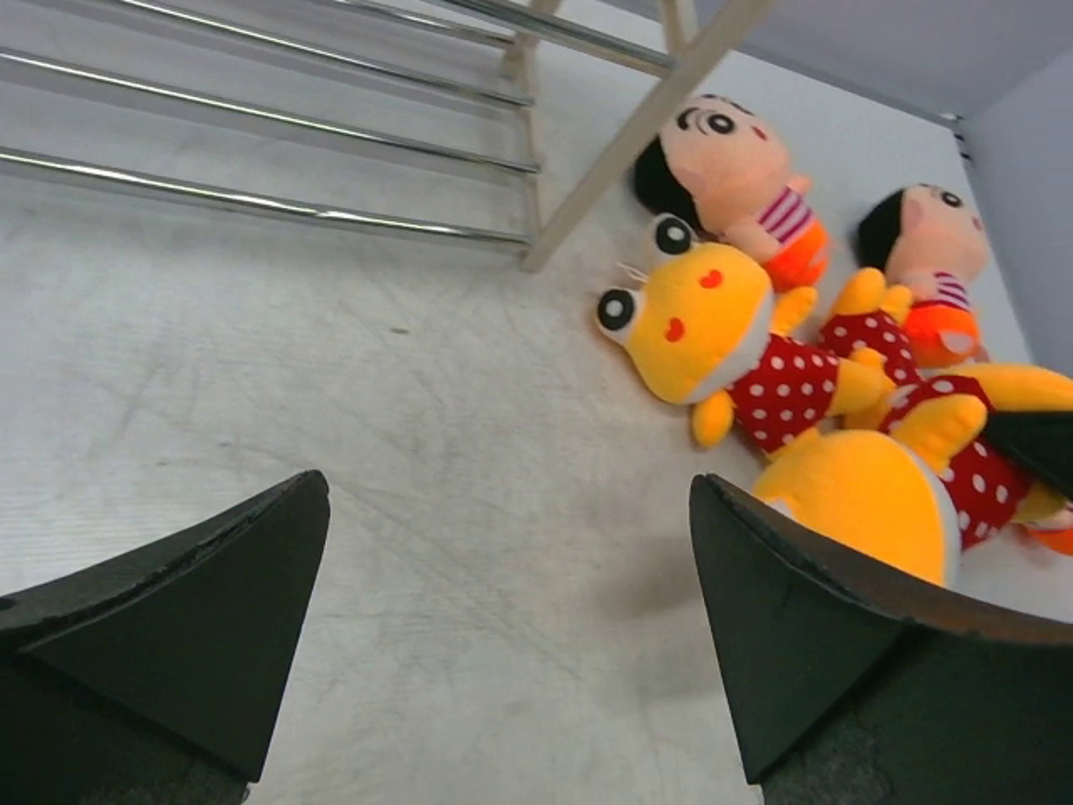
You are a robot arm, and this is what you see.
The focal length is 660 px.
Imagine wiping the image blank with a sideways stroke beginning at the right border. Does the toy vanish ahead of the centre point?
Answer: yes
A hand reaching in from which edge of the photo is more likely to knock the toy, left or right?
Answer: right
